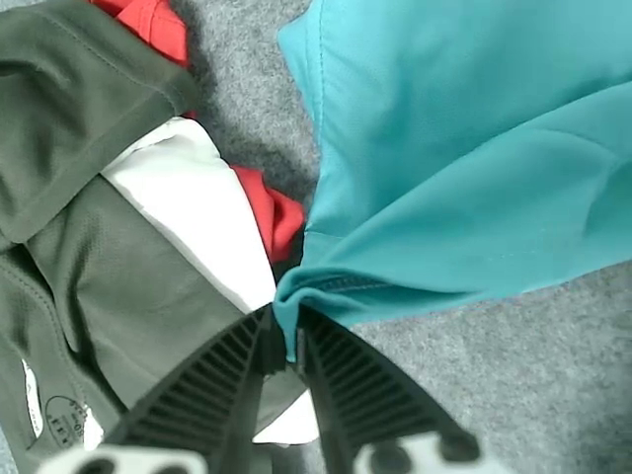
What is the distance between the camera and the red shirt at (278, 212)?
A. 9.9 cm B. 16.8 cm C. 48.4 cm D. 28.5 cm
B
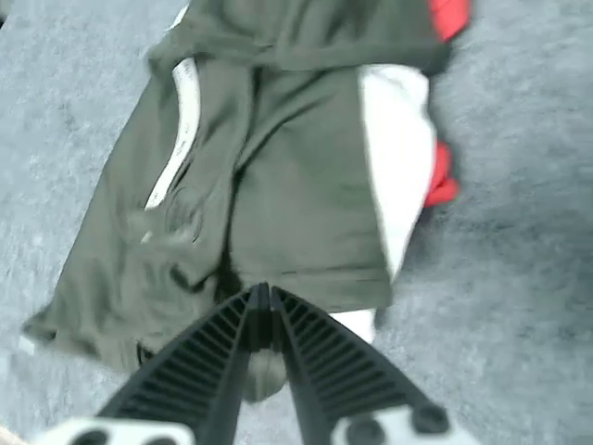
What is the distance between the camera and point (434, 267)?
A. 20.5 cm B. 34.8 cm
A
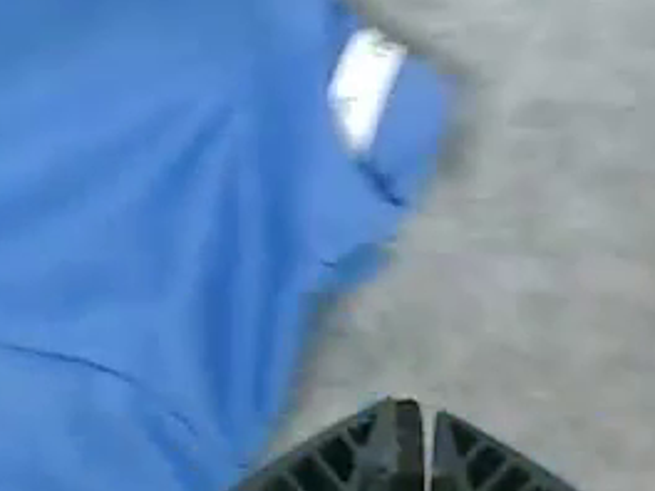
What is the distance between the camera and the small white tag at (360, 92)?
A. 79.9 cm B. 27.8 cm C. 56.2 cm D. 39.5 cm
B
